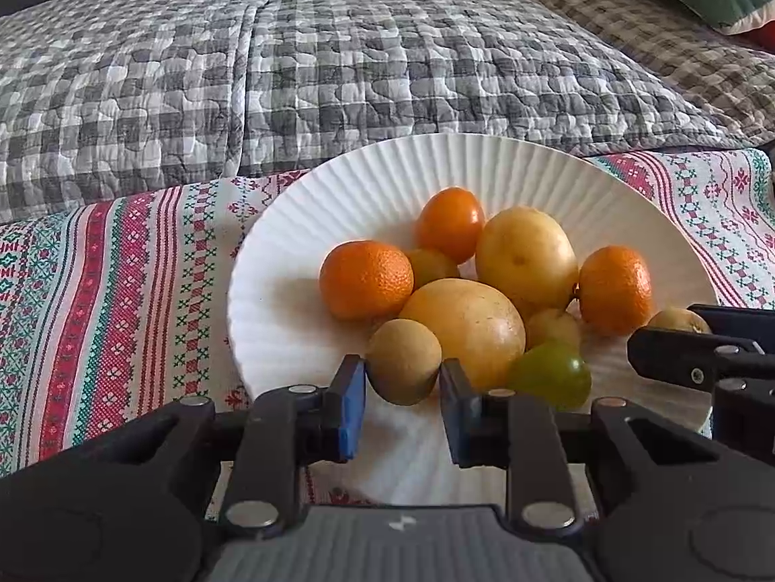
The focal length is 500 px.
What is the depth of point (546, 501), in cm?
6.4
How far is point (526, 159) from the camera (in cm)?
27.0
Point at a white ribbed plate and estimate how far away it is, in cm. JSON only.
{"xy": [309, 224], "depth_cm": 23.1}
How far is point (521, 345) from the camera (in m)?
0.183
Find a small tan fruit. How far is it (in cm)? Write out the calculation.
Location: (404, 362)
Edge pixels: (388, 401), (416, 322)
Size in the image = √((416 - 388)² + (401 - 322)²) = 84 px
True size ≈ 2.6 cm
Distance = focal length × true size / size in the image = 500 × 2.6 / 84 = 15.5 cm
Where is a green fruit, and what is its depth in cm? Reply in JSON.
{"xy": [551, 372], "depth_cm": 16.8}
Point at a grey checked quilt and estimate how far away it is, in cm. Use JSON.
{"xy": [215, 76], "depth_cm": 30.0}
